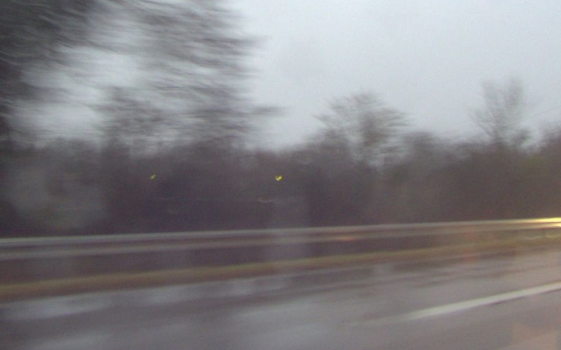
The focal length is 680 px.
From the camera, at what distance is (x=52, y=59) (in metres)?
21.7

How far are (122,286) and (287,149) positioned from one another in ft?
102

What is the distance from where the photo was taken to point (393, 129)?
134 ft

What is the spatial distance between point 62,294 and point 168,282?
2007 millimetres

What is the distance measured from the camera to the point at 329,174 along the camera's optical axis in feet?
128

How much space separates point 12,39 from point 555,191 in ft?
113

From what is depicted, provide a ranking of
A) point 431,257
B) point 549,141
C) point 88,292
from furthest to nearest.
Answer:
point 549,141 → point 431,257 → point 88,292

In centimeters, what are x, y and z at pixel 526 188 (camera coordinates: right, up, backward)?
(1469, -81, -4309)

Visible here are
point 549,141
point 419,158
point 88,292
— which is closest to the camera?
point 88,292

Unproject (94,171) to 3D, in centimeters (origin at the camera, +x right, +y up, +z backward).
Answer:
(-974, 18, -3471)

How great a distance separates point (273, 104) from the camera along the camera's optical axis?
23.3 meters

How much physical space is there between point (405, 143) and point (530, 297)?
114 ft

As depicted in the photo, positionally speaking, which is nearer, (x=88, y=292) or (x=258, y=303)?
(x=88, y=292)

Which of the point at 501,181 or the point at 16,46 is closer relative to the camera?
the point at 16,46

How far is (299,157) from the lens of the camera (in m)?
40.5

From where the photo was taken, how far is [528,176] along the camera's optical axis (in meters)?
43.6

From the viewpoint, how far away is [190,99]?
82.7 ft

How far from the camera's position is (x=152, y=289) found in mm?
10385

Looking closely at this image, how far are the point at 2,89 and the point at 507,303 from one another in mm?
17078

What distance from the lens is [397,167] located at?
40064 mm

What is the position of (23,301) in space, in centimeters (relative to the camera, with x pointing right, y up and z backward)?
(-345, -164, -879)

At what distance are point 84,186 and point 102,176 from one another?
9.15 feet

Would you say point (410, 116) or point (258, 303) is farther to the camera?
point (410, 116)
